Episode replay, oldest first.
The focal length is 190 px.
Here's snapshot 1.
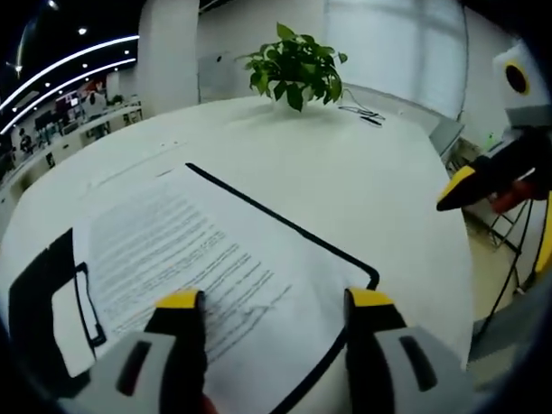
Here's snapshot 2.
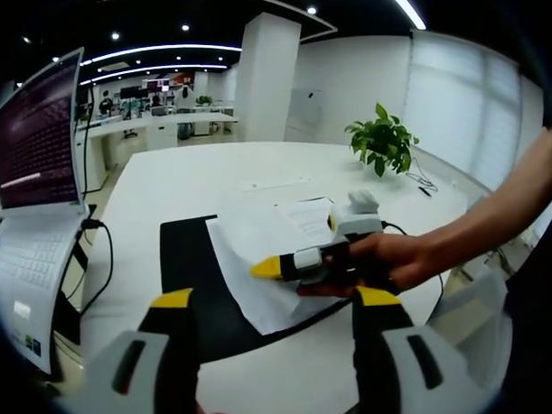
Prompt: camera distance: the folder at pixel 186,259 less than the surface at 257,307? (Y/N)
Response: N

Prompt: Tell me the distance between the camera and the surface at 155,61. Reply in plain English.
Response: I'd estimate 3833 millimetres.

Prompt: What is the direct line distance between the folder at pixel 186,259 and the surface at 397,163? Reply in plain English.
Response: approx 1082 millimetres

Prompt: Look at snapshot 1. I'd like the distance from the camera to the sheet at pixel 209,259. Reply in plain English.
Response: 142 millimetres.

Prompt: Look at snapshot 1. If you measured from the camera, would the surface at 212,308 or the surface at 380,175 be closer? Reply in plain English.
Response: The surface at 212,308, it seems.

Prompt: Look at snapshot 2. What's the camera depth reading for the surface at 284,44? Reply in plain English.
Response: That's 2157 millimetres.

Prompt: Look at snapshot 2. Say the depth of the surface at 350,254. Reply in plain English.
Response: I'd estimate 213 millimetres.

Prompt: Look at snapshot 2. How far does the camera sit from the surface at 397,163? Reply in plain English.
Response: It's 891 millimetres away.

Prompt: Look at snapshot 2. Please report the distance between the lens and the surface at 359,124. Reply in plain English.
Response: 931 millimetres or so.

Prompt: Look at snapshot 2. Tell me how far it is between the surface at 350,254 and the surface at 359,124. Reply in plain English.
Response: About 964 millimetres apart.

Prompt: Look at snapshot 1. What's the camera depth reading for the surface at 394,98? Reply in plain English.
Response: Its depth is about 1540 millimetres.

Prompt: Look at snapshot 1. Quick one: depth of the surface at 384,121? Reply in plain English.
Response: Somewhere near 814 millimetres.

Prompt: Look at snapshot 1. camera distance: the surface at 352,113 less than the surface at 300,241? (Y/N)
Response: N

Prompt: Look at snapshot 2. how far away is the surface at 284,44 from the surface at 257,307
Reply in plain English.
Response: Close to 3289 millimetres.

